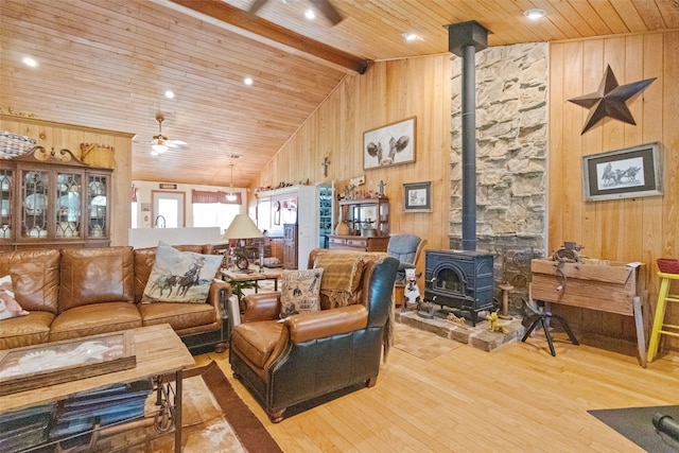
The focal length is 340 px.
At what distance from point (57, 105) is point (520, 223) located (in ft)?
24.9

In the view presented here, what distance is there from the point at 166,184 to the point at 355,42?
24.1ft

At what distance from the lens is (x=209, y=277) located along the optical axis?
3057 mm

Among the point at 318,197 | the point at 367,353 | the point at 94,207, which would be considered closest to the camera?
the point at 367,353

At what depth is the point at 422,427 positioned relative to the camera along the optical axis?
198 centimetres

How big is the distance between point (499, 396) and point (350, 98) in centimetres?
562

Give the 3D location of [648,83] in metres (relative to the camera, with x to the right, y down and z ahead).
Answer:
(2.86, -1.33, 3.14)

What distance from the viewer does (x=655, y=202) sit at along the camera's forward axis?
3119mm

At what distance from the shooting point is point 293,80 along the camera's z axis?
647 cm

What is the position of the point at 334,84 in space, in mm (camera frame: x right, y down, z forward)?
(-96, -2868, 6836)

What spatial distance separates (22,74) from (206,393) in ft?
19.8

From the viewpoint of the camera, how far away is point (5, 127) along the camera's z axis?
13.3 ft

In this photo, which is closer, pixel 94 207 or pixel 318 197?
pixel 94 207

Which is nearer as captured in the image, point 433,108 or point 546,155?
point 546,155

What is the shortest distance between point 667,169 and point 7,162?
6.86 metres

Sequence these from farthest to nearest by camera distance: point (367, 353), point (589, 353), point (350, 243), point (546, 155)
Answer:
1. point (350, 243)
2. point (546, 155)
3. point (589, 353)
4. point (367, 353)

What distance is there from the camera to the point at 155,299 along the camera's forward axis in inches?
115

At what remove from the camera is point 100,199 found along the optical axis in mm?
4484

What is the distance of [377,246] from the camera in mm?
5520

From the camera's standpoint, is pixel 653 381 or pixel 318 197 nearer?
pixel 653 381

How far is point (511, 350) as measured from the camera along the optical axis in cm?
314

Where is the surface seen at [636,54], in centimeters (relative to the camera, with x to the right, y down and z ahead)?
(282, -163, 322)

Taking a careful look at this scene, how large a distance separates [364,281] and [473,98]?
2645 millimetres
